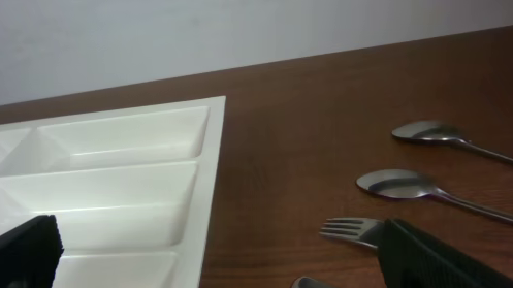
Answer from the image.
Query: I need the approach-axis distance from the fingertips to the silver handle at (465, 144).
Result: 22.1 cm
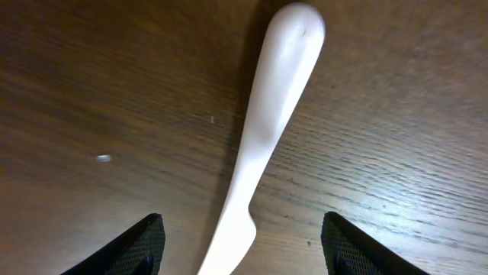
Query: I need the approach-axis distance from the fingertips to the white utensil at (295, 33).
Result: 2.8 cm
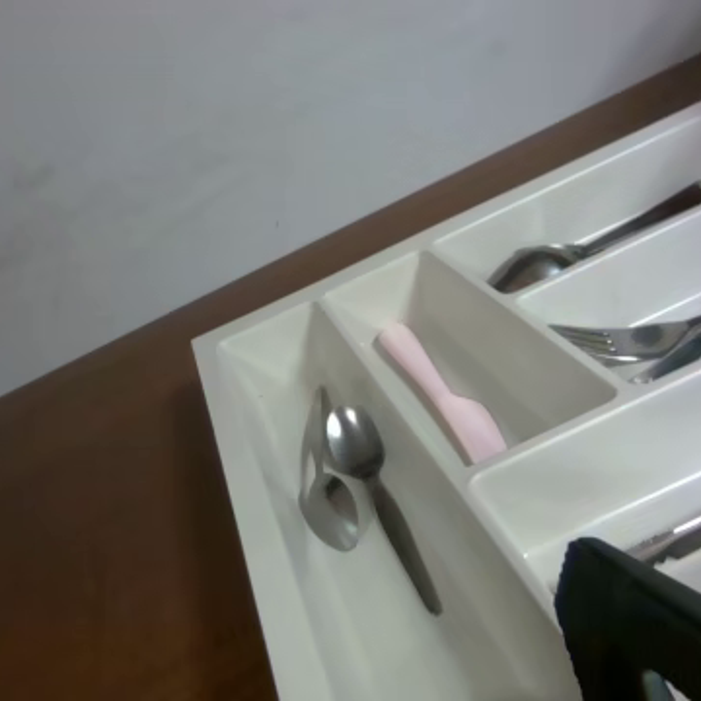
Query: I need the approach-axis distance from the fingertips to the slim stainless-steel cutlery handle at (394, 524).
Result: 16.8 cm
